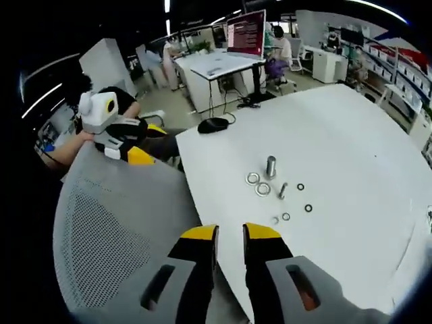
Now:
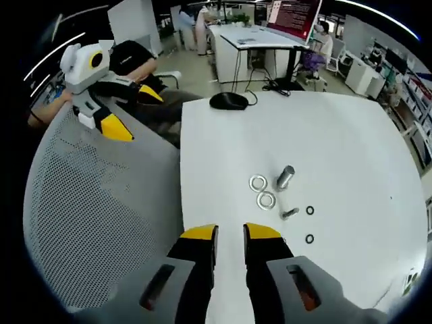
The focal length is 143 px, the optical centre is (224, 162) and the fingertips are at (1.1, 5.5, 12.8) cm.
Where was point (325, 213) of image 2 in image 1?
[315, 185]
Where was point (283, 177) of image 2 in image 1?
[269, 167]
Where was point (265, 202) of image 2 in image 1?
[262, 190]
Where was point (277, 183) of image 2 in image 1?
[267, 173]
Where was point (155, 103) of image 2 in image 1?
[160, 136]
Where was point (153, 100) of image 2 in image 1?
[158, 134]
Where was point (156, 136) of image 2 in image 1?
[163, 164]
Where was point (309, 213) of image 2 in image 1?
[300, 189]
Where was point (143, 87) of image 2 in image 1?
[149, 125]
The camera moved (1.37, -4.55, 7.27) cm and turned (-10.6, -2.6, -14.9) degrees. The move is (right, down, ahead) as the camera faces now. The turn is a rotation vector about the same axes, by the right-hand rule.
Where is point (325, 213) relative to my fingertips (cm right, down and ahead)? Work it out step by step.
Match in image 1: (315, 185)
Lens distortion: too large to triangulate
Estimated depth ≈ 22.3 cm
Right of the camera ≈ 20.5 cm
Down from the camera ≈ 10.5 cm
Offset = (right, down, depth) − fingertips = (20.5, 10.5, 22.3) − (1.1, 5.5, 12.8) = (19.4, 5.0, 9.5) cm
Between the fingers? no
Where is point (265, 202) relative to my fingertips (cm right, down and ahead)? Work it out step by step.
Match in image 1: (262, 190)
Lens distortion: small
With the camera's turn undone = (262, 190) rotated by (10.6, 2.6, 14.9) degrees = (263, 173)
Parallax in y = 173 − 202 = -29 px
Pixels from centre = 173 − 162 = 11 px
Depth = (focal length × move down − pixels from centre × move ahead) / parallax = (143 × (-4.55) − 11 × 7.27) / (-29) = (-650.65 − 79.97) / (-29) = -730.62 / (-29) = 25.2 cm
Right of the camera ≈ 7.6 cm
Down from the camera ≈ 7.5 cm
Offset = (right, down, depth) − fingertips = (7.6, 7.5, 25.2) − (1.1, 5.5, 12.8) = (6.5, 2.0, 12.4) cm
Between the fingers? no
